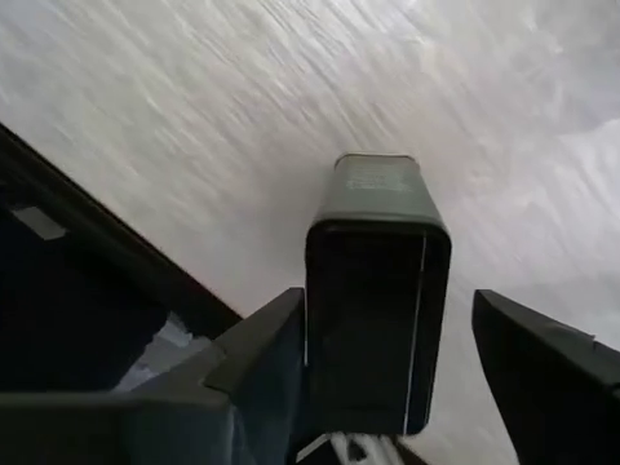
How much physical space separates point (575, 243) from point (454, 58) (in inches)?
3.45

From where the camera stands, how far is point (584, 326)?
0.561 feet

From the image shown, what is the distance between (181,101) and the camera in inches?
6.24

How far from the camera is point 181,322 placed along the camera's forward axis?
7.77 inches

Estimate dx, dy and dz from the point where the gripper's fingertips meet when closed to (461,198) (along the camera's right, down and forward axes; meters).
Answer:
(0.038, -0.032, 0.049)

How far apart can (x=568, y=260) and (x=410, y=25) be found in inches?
4.35

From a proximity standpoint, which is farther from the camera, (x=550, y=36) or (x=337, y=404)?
(x=550, y=36)

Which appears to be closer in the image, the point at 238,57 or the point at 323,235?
the point at 323,235

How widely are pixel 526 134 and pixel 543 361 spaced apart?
0.102m

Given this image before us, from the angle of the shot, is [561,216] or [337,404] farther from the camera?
[561,216]

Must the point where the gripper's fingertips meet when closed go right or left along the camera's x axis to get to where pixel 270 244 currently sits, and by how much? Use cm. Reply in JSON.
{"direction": "left", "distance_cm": 3.7}

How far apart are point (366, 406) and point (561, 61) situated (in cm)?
12.8

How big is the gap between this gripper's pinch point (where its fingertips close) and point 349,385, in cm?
2.2

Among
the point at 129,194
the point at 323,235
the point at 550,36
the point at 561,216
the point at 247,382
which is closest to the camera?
the point at 247,382

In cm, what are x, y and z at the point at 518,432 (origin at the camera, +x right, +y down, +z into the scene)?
(4.2, 4.0, 7.9)

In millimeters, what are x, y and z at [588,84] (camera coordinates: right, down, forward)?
(96, -51, 135)

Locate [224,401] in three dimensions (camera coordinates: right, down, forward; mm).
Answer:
(-11, 22, 57)

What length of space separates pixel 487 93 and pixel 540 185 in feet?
0.135

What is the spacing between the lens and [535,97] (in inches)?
5.49

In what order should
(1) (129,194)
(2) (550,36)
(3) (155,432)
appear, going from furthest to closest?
(1) (129,194) → (2) (550,36) → (3) (155,432)

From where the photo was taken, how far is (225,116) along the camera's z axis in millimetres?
158

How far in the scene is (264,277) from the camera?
0.594 feet

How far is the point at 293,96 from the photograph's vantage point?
15.2 centimetres

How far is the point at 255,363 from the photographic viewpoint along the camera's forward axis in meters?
0.068

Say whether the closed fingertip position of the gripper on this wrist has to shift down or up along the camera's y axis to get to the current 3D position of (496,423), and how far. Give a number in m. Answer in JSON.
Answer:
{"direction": "down", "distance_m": 0.073}

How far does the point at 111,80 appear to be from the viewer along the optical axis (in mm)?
160
